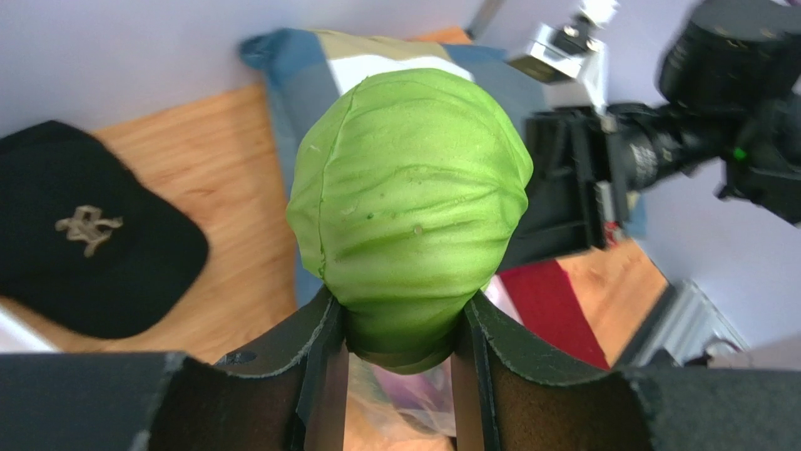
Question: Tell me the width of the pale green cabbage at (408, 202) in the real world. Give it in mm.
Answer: 66 mm.

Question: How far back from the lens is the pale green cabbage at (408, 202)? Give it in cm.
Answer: 10.0 cm.

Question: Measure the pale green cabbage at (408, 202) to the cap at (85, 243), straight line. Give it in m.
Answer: 0.433 m.

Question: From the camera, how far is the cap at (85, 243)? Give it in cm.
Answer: 39.5 cm.

